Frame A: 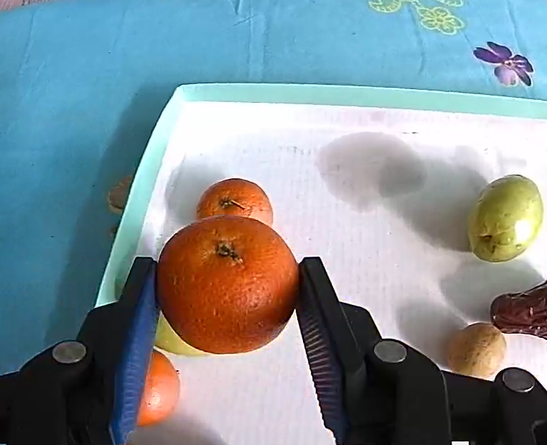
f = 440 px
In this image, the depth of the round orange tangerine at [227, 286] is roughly 10.3 centimeters.
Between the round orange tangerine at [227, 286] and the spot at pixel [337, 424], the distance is 4.2 centimeters.
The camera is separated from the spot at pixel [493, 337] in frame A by 17.0 centimeters.
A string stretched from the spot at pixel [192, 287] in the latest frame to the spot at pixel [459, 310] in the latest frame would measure 14.8 centimeters.
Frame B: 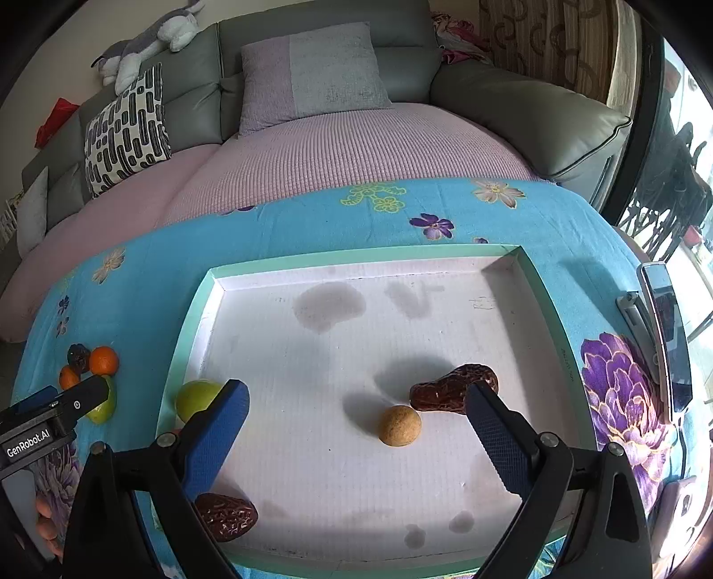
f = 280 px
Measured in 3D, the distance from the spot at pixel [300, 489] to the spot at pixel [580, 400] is 19.9 centimeters.
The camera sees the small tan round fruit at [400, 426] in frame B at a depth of 14.5 centimeters.
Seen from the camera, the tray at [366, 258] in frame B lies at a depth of 23.0 centimeters.
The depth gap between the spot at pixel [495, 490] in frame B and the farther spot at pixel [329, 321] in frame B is 8.9 centimeters.
